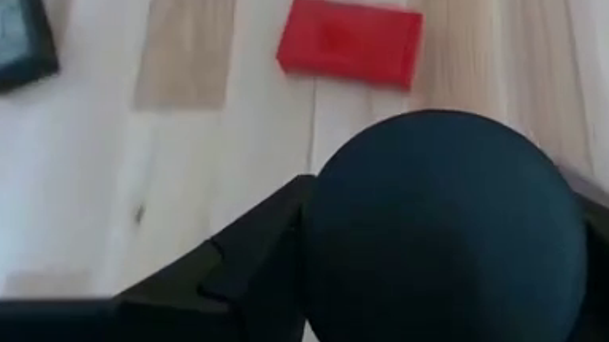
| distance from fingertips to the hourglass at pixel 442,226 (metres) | 0.032 |
